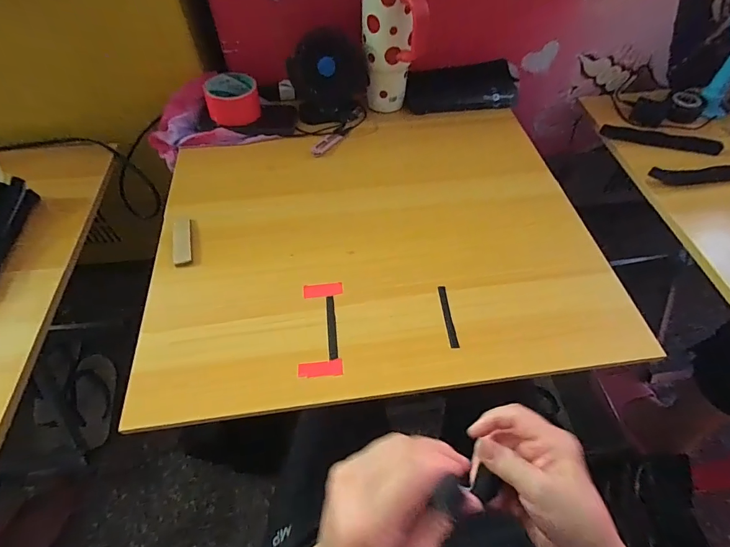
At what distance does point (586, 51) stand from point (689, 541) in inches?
36.33

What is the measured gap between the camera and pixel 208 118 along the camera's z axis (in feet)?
2.273

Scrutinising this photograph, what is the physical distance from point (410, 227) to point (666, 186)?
46.1 centimetres

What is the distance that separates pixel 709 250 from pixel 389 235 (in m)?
0.560

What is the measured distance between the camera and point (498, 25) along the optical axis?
27.96 inches

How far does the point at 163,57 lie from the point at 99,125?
20.4cm

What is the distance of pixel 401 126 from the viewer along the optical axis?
0.716m

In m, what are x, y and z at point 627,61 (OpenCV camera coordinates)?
(0.528, -0.426, 0.795)

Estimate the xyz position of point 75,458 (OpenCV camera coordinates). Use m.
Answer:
(-0.642, 0.410, 0.876)

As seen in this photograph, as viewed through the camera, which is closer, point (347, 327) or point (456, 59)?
point (347, 327)

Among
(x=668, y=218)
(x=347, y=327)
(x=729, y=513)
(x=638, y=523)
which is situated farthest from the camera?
(x=729, y=513)

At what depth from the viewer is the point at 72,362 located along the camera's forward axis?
1.006 m

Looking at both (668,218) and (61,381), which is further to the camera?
(61,381)

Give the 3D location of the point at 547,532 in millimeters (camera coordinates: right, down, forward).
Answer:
(134, 191, 291)

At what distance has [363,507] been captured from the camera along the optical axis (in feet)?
0.713

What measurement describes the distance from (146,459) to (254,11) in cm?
94.6

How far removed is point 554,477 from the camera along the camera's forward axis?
298mm

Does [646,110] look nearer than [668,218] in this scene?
No

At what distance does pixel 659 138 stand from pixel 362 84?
57.1 cm

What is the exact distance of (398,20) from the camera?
61.2 centimetres

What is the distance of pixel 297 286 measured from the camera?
0.503 m

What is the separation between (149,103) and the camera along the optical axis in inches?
34.94

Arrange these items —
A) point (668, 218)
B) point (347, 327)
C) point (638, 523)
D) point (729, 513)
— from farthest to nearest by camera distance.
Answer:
point (729, 513) → point (638, 523) → point (668, 218) → point (347, 327)
